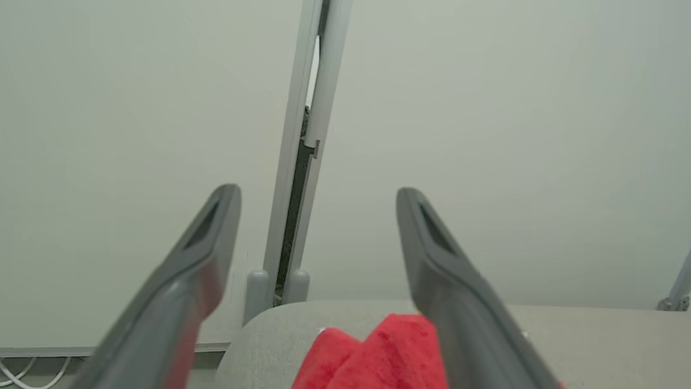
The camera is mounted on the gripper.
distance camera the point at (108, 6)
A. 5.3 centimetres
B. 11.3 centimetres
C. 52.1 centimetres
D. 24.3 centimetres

C.

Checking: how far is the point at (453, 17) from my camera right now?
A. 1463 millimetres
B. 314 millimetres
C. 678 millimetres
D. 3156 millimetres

C.

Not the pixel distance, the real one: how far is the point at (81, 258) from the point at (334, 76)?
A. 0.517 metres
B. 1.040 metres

A.

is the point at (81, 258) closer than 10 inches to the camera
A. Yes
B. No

B.

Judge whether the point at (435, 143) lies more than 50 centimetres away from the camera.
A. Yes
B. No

A.

